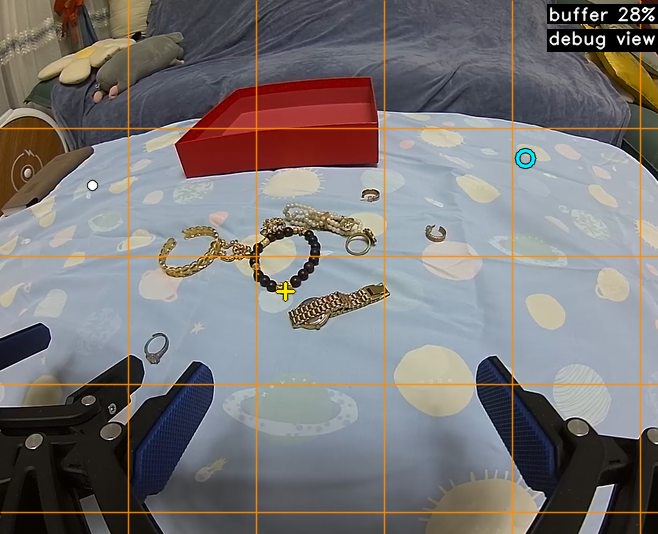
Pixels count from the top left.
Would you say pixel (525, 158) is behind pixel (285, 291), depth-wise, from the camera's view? yes
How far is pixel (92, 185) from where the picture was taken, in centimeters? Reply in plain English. Around 39.8 cm.
